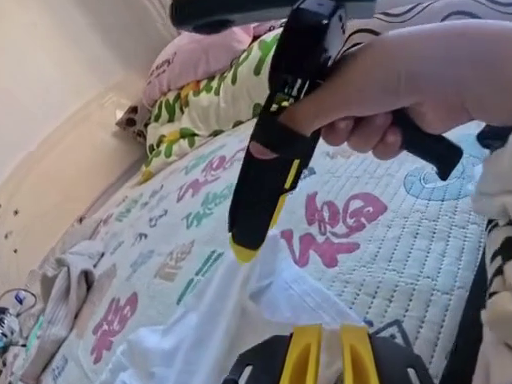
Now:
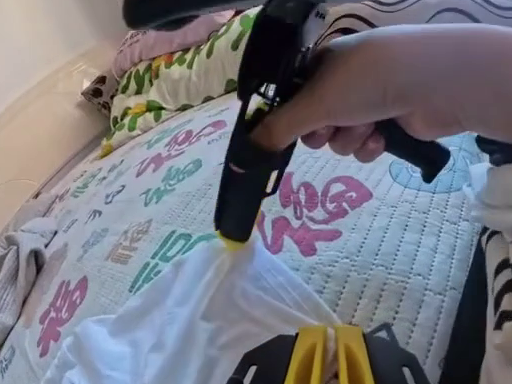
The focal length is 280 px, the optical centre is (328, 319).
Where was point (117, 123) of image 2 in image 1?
[153, 150]
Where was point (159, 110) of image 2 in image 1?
[192, 136]
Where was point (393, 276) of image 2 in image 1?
[404, 279]
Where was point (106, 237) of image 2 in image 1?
[152, 258]
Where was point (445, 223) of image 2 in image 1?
[454, 228]
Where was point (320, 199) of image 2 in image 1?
[341, 215]
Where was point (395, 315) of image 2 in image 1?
[405, 313]
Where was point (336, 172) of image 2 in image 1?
[355, 189]
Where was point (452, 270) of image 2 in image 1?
[460, 271]
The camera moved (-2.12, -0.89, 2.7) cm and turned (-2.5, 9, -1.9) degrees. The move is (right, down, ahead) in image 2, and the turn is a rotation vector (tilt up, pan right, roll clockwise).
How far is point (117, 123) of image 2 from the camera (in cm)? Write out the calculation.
Match in image 1: (153, 150)
Lens distortion: too large to triangulate
Estimated depth ≈ 87.7 cm
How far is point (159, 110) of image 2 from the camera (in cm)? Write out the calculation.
Match in image 1: (192, 136)
Lens distortion: too large to triangulate
Estimated depth ≈ 82.1 cm
